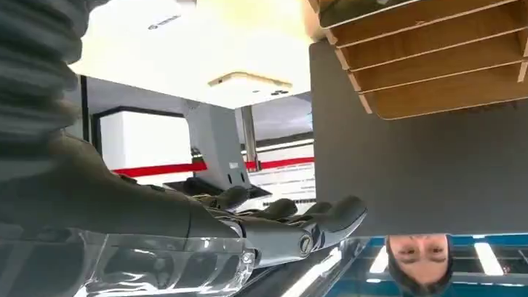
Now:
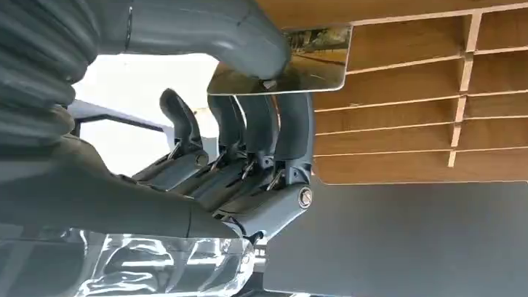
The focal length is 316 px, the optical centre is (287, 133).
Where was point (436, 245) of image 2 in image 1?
[495, 172]
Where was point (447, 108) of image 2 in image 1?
[520, 12]
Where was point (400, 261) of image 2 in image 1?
[459, 192]
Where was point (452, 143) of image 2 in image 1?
[524, 52]
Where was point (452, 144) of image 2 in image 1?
[525, 54]
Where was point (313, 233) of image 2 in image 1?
[366, 177]
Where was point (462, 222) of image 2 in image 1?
[520, 146]
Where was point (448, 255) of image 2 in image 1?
[509, 180]
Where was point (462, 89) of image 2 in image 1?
out of view
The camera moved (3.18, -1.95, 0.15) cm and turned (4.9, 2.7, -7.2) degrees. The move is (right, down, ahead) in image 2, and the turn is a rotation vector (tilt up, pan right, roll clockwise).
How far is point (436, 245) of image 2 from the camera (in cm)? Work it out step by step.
Match in image 1: (495, 172)
Lens distortion: small
With the camera's turn undone = (495, 172) rotated by (-4.9, -2.7, 7.2) degrees = (470, 223)
Shift in x = 470 - 436 = 34 px
Pixels from centre = 470 - 287 = 183 px
Depth = (focal length * move right - pixels from centre * move ahead) / shift = (316 * 3.18 - 183 * 0.15) / 34 = (1004.88 - 27.45) / 34 = 977.43 / 34 = 28.7 cm
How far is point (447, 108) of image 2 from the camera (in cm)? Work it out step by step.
Match in image 1: (520, 12)
Lens distortion: small
With the camera's turn undone = (520, 12) rotated by (-4.9, -2.7, 7.2) degrees = (503, 73)
Shift in x = 503 - 447 = 56 px
Pixels from centre = 503 - 287 = 216 px
Depth = (focal length * move right - pixels from centre * move ahead) / shift = (316 * 3.18 - 216 * 0.15) / 56 = (1004.88 - 32.4) / 56 = 972.48 / 56 = 17.4 cm
